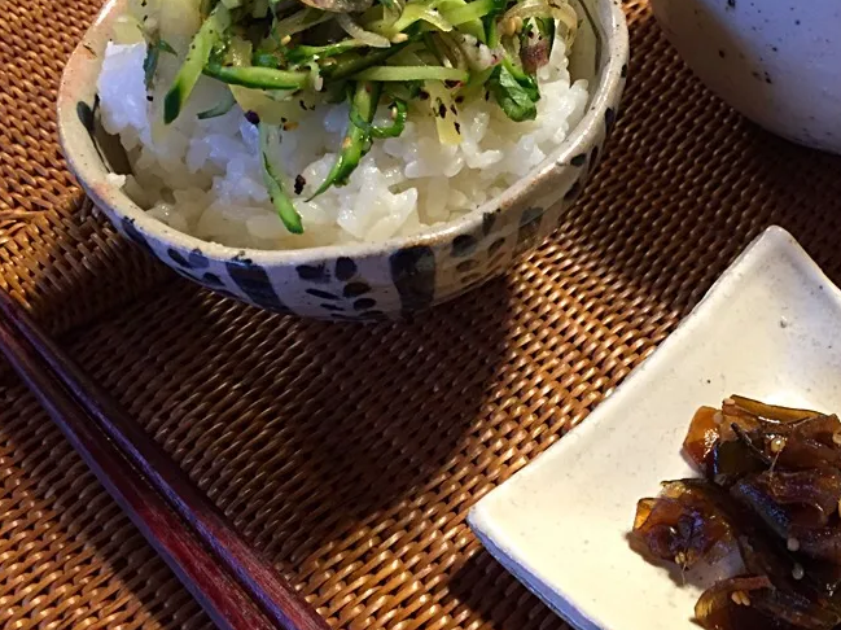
Give me the range from the camera to the bowl rim near (438, 233). (in cm) Reply in plain English.
=> 27.1 cm or so.
How far off is the dark brown pickled dish from whoever took this picture in cm? Reply in plain English.
=> That's 27.7 cm.
What's the distance from my viewpoint to the white steamed rice in cm? Reply in plain English.
=> Roughly 28.2 cm from the viewpoint.
